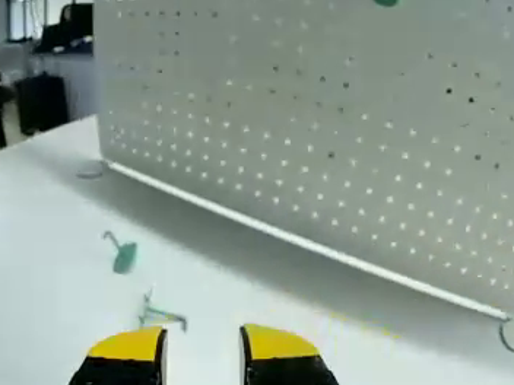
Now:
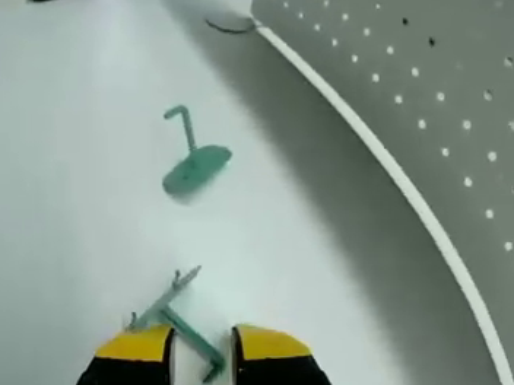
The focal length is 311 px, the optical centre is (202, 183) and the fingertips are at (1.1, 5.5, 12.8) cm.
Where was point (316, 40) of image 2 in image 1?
[154, 163]
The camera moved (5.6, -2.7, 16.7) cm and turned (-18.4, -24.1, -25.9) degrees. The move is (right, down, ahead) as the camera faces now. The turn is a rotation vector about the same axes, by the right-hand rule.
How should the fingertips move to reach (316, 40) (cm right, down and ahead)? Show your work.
Same point in image 1: (154, 163)
Lens distortion: too large to triangulate
Estimated depth ≈ 24.6 cm
Right of the camera ≈ 10.3 cm
Down from the camera ≈ -13.0 cm
Offset = (right, down, depth) − fingertips = (10.3, -13.0, 24.6) − (1.1, 5.5, 12.8) = (9.2, -18.5, 11.8) cm
Between the fingers? no
